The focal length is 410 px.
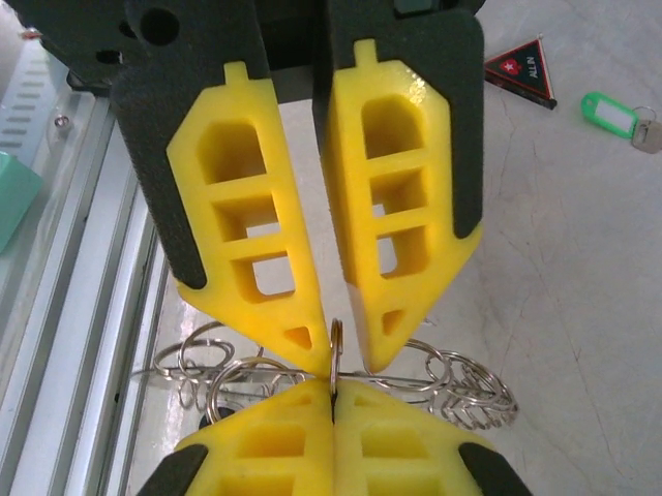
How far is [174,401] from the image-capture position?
23.1cm

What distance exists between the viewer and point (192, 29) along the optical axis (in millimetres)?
65

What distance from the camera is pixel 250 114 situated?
68mm

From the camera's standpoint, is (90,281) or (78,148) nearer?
(90,281)

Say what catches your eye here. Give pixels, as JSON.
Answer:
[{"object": "keyring", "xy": [468, 394]}]

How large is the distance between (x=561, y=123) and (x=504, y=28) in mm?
99

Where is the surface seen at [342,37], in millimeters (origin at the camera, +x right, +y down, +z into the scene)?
(3, -35, 67)

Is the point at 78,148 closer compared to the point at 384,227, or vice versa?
the point at 384,227

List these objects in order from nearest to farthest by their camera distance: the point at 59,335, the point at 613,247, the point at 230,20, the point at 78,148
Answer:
the point at 230,20
the point at 59,335
the point at 613,247
the point at 78,148

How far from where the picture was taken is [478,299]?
0.832 ft

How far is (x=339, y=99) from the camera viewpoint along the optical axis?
2.75 inches

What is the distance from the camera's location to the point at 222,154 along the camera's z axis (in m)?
0.07

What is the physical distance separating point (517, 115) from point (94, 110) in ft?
1.04

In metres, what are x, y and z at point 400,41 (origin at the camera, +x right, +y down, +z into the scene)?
(0.013, -0.035, 0.068)

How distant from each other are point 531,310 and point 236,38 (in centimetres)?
24.4

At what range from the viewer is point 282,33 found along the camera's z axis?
0.279 ft

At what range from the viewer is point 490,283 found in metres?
0.26

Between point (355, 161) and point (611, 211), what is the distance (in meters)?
0.28
